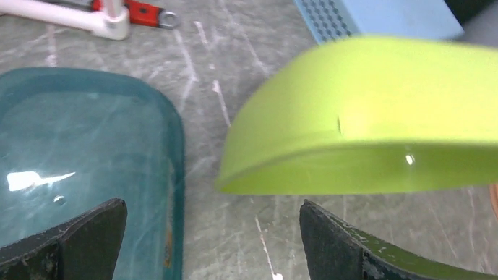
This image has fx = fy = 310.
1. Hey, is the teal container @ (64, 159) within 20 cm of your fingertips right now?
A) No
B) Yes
A
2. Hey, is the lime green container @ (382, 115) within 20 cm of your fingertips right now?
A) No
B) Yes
B
